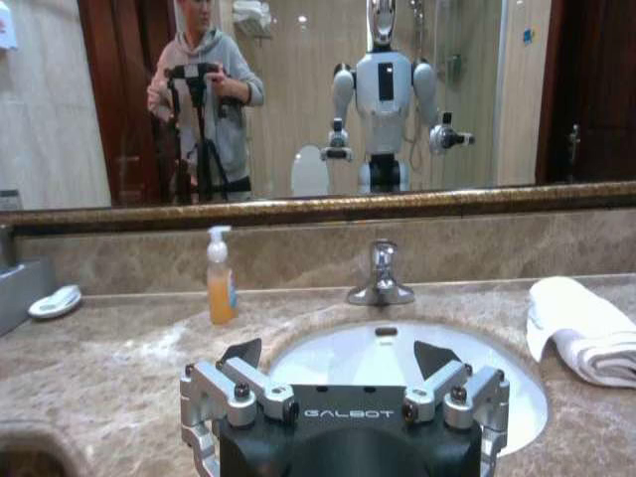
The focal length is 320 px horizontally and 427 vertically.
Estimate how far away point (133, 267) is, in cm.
78.9
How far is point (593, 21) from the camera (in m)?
1.48
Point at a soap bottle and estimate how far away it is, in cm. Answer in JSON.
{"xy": [222, 295], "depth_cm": 66.1}
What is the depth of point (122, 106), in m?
1.83
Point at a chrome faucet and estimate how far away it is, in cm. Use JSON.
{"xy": [383, 292], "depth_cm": 68.2}
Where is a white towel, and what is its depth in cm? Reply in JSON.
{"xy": [592, 335], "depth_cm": 46.0}
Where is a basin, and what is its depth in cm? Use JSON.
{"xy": [370, 353], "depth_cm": 63.2}
